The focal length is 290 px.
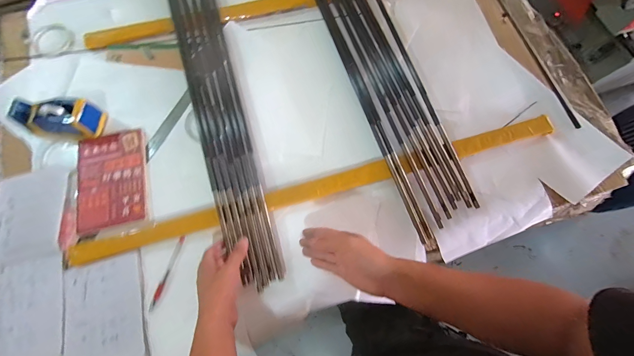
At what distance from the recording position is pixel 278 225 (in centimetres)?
55.7

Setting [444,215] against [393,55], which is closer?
[444,215]

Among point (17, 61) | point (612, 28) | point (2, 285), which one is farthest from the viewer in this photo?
point (612, 28)

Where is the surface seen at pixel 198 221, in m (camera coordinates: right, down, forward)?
(-0.236, 0.086, 0.581)

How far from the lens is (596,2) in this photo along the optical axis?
109.3 centimetres

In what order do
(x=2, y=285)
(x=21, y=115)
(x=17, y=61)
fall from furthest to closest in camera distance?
1. (x=17, y=61)
2. (x=21, y=115)
3. (x=2, y=285)

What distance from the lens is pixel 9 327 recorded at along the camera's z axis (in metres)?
0.502

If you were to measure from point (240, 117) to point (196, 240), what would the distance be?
264mm

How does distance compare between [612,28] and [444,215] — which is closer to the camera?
[444,215]

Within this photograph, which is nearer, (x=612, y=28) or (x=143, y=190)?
(x=143, y=190)

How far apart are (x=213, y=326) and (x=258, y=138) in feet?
1.159

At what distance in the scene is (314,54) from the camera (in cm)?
65.9

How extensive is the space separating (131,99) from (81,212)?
26.6 centimetres

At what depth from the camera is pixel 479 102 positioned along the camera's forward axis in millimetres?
620

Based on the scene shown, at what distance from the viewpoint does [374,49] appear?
2.127 feet

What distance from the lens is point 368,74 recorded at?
0.628 m

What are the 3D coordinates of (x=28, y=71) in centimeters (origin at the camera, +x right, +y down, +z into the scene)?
(-65.0, -23.9, 65.6)

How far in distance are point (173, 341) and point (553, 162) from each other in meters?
0.789

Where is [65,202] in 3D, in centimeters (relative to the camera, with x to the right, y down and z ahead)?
(-50.6, 4.9, 58.5)

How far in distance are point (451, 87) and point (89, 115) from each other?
2.511ft

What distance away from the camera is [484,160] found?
578mm

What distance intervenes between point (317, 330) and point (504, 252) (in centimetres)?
97.4

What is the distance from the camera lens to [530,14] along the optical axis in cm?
68.7
